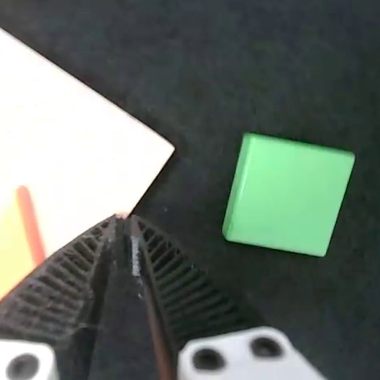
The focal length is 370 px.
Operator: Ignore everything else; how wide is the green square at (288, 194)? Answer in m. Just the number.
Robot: 0.037
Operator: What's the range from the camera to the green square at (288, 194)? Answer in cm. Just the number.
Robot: 12.5
